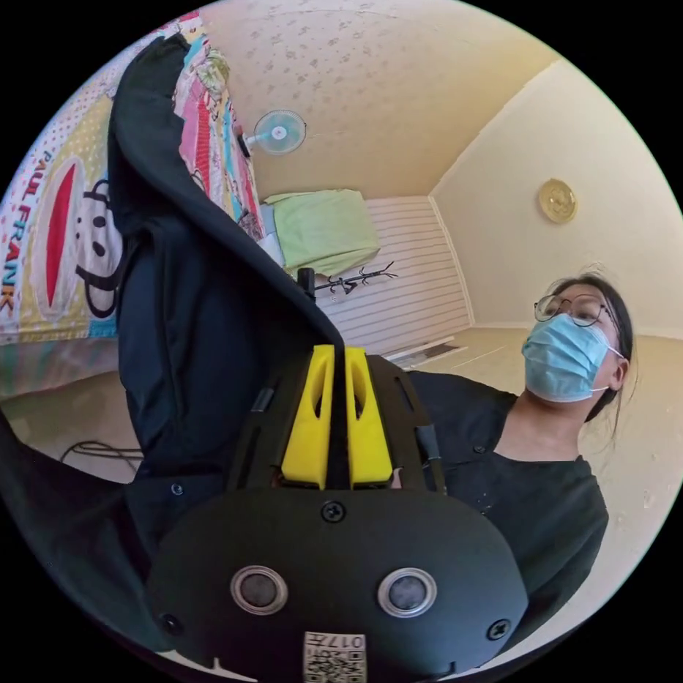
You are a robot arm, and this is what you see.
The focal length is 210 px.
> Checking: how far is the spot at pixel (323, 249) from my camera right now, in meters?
Around 1.902 m.
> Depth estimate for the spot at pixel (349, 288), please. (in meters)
2.140 m.
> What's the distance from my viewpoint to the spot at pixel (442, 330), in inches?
About 95.4 in.
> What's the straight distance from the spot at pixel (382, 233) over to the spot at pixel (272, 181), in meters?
Close to 1.354 m.
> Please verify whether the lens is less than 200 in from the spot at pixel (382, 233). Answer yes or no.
yes
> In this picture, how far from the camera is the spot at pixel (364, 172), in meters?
That's 1.714 m.
